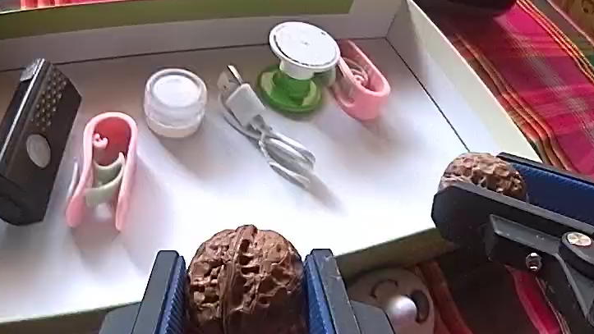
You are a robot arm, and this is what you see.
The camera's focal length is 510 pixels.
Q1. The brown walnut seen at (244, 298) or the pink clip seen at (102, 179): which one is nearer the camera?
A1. the brown walnut

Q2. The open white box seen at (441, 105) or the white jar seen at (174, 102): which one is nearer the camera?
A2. the white jar

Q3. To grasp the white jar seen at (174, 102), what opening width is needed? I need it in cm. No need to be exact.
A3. roughly 3 cm

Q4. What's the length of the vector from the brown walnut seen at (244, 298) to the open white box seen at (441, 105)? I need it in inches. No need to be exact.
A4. roughly 8 in

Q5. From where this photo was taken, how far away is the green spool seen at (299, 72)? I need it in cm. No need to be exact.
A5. roughly 24 cm

